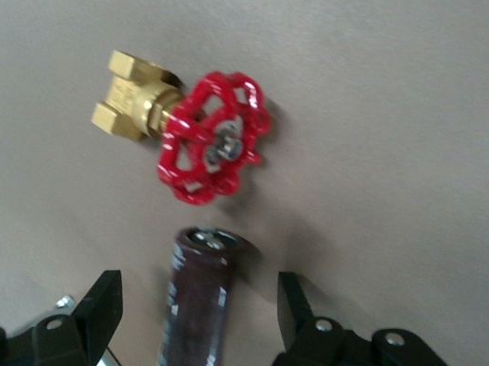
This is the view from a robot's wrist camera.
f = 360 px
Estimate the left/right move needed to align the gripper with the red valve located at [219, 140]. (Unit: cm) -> right by 1.0 cm
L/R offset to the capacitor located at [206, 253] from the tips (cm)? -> right by 0.5 cm
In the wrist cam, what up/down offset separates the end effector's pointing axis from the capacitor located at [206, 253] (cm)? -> up by 3.0 cm
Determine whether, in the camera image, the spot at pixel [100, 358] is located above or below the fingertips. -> below
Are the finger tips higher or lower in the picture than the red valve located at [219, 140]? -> lower
